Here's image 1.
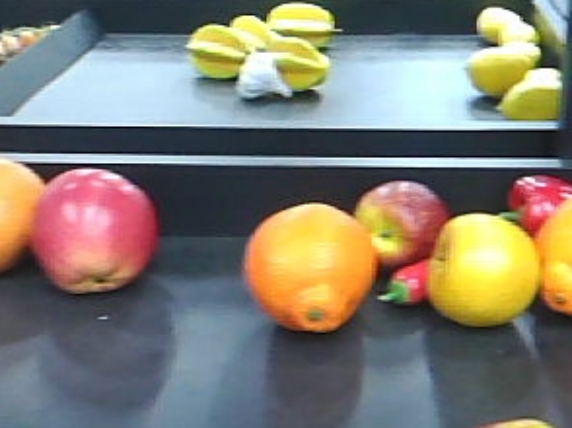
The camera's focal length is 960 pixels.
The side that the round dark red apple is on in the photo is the left.
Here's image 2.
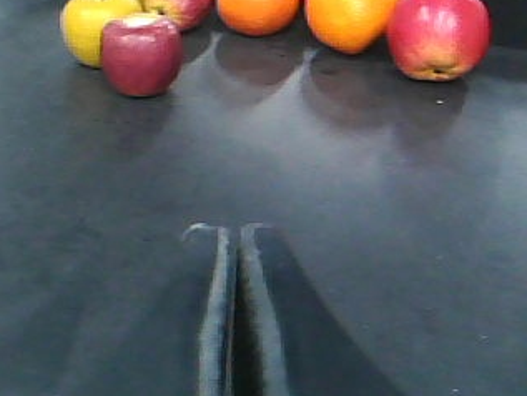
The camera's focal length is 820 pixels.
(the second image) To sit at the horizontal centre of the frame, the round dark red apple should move right.
